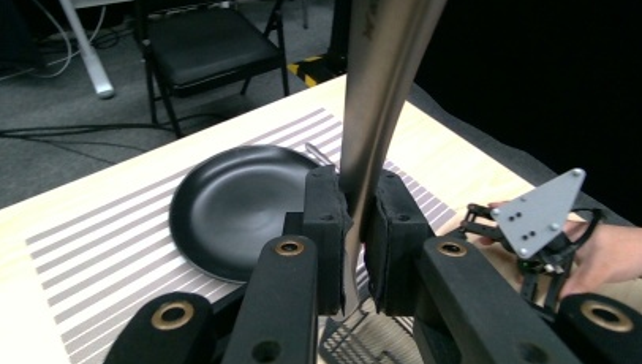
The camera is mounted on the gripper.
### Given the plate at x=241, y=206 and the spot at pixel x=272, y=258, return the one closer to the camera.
the spot at pixel x=272, y=258

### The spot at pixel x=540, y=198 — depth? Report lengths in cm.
approx. 30.8 cm

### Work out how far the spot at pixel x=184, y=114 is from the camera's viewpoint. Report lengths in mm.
approx. 1479 mm

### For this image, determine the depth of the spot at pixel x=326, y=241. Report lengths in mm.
approx. 78 mm

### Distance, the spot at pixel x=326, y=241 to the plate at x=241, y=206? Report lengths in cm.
approx. 37.7 cm

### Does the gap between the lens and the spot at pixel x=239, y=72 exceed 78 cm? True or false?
true

